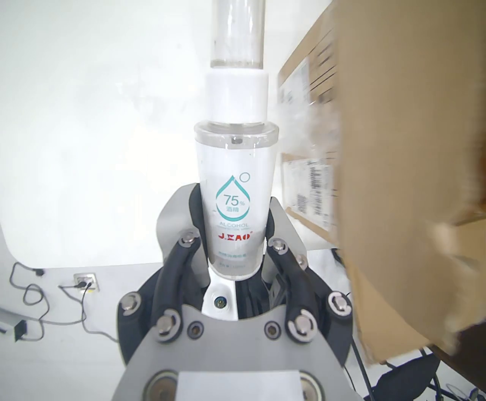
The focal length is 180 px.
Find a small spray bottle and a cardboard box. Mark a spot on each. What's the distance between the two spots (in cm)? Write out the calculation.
Small spray bottle: at (237, 148), depth ≈ 7.9 cm
Cardboard box: at (407, 89), depth ≈ 9.0 cm
Difference across the image ≈ 10.0 cm
Depth difference = 9.0 - 7.9 = 1.1 cm
Distance = √(difference across the image² + depth difference²) = √(10.0² + 1.1²) = 10.1 cm
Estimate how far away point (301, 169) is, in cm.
24.6
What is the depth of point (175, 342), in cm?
5.5
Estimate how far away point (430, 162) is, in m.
0.086
